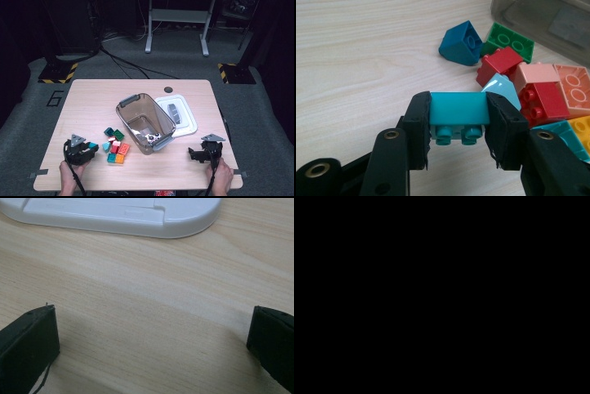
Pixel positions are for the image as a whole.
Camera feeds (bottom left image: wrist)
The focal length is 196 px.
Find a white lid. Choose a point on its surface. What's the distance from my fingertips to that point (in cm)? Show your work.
Where the fingertips would meet: pixel (150, 310), depth ≈ 11.2 cm
White lid: pixel (125, 209), depth ≈ 12.9 cm
Ahead = object depth - fingertip depth = 12.9 - 11.2 = 1.7 cm
Right of the fingertips ≈ -1.5 cm
Down from the fingertips ≈ -6.6 cm
Distance = √(ahead² + right² + down²) = √(1.7² + (-1.5)² + (-6.6)²) = 7.0 cm
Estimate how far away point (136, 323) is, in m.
0.103
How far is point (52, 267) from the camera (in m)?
0.121
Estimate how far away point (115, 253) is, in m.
0.125
